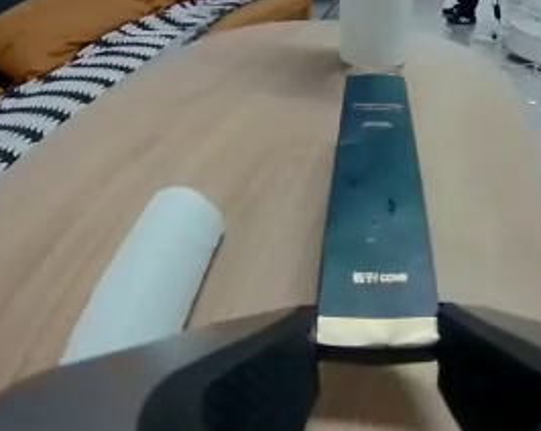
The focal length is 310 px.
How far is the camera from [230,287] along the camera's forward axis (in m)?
0.177

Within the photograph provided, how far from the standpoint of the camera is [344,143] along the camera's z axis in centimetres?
13.0

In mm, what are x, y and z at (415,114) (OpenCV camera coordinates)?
(133, -94, 256)

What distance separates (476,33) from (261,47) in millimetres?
2184

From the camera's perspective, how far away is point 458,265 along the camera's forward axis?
153mm

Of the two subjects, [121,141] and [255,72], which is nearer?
[121,141]

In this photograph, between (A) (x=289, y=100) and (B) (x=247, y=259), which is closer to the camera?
(B) (x=247, y=259)

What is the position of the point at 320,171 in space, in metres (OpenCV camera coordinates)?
(0.036, -0.032, 0.225)

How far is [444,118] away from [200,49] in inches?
15.22

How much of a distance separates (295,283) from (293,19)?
147.6 centimetres

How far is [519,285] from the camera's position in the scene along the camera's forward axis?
0.134 metres

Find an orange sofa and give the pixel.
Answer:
(29,39)

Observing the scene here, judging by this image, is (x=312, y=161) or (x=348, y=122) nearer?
(x=348, y=122)

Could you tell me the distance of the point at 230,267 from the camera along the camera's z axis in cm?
18.6

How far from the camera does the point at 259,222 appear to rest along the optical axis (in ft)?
0.670

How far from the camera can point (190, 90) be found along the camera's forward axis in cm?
35.7

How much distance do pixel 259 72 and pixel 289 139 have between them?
158mm

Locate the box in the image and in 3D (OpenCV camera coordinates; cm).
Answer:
(381, 181), at (4.3, -1.3, 11.6)

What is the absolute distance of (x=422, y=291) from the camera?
95mm
